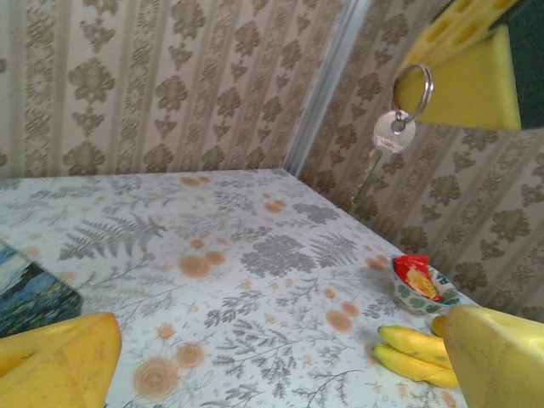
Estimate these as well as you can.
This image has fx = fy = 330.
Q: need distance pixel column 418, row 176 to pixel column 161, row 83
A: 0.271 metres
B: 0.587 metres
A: B
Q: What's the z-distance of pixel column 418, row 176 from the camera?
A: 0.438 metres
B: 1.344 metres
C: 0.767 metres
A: C
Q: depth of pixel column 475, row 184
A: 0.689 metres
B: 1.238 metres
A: A
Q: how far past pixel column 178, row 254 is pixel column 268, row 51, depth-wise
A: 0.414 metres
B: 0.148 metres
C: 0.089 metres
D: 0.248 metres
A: D
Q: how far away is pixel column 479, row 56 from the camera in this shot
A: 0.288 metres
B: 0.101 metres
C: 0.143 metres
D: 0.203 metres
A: B
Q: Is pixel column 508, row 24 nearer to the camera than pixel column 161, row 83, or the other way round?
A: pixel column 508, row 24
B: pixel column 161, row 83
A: A
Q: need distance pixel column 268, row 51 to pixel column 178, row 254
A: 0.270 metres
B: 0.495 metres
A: B
